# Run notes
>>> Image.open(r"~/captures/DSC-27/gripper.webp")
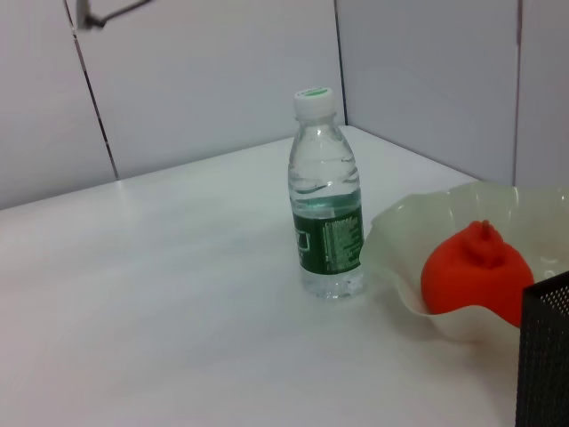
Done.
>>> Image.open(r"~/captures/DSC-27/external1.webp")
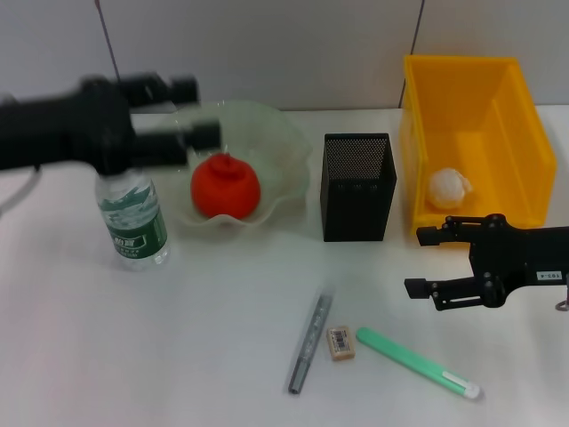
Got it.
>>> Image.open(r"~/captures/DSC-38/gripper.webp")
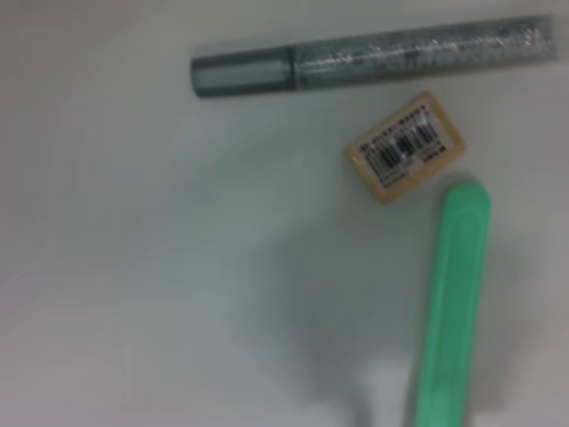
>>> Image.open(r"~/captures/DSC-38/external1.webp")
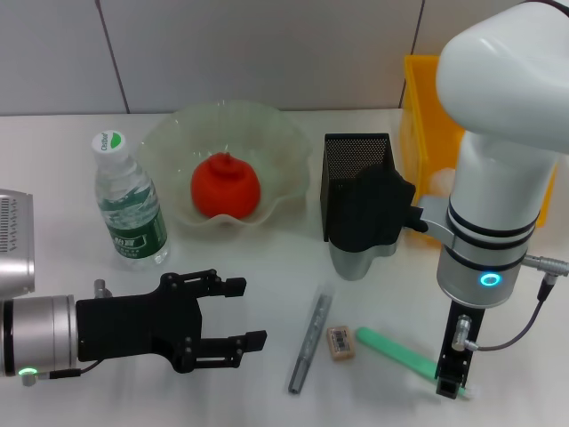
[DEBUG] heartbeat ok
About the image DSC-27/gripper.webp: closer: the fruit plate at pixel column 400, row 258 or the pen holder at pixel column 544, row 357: The pen holder
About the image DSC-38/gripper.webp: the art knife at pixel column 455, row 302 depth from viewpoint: 18 cm
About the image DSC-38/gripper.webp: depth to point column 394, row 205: 18 cm
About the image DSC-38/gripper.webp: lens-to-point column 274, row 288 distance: 19 cm
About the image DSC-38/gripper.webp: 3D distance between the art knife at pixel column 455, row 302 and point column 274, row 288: 6 cm
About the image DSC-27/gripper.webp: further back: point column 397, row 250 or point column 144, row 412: Point column 397, row 250
